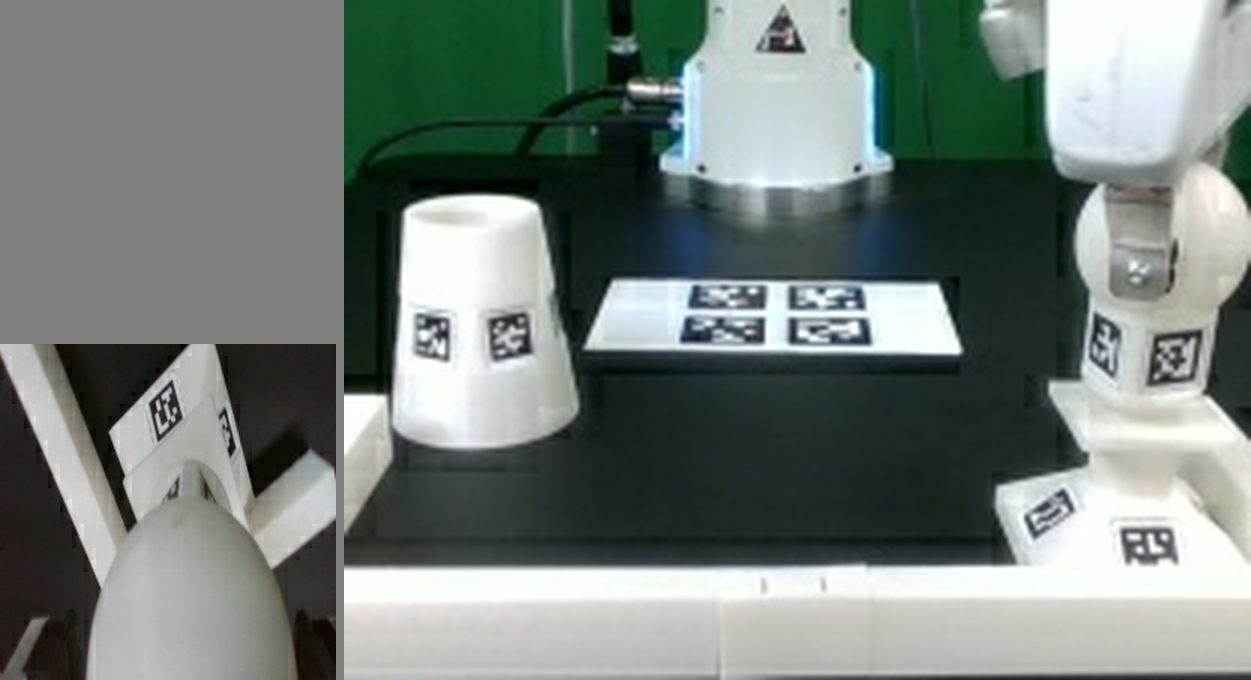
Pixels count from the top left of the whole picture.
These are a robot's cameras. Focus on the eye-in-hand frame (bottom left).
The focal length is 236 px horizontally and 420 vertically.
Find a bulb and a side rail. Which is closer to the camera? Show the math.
Bulb: pixel (188, 584), depth ≈ 5.4 cm
Side rail: pixel (60, 457), depth ≈ 16.2 cm
Compare the depths: 5.4 < 16.2
Closer to the camera: bulb
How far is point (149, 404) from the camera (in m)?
0.172
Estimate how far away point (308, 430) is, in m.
0.188
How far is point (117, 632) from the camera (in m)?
0.056
